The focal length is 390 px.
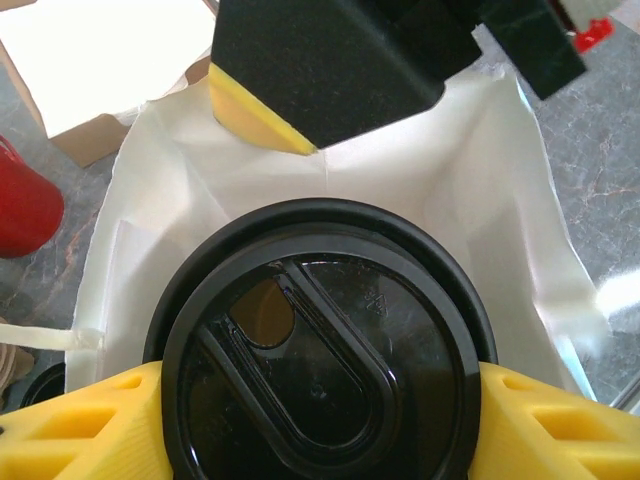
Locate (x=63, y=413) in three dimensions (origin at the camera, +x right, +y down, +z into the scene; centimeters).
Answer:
(-4.6, 3.1, 7.1)

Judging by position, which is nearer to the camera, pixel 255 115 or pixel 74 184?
pixel 255 115

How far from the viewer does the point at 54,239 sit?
394mm

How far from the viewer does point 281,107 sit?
100 millimetres

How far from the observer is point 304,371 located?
0.283 feet

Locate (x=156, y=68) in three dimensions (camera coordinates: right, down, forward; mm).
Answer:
(-163, -178, 402)

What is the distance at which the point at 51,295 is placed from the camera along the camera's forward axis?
1.230 feet

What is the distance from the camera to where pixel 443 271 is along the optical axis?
92 millimetres

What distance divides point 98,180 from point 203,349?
399 millimetres

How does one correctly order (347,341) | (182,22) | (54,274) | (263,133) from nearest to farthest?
(347,341) < (263,133) < (54,274) < (182,22)

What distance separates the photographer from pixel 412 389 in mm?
84

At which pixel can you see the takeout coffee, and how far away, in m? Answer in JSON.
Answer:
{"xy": [320, 370], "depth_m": 0.086}

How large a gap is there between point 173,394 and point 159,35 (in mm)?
444

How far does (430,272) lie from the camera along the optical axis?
0.094 m

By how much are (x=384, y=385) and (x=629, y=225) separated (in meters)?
0.424

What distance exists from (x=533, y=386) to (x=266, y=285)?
5.9 centimetres

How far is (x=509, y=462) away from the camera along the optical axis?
0.071 metres

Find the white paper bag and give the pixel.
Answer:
(450,200)

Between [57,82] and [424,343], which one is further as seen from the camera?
[57,82]
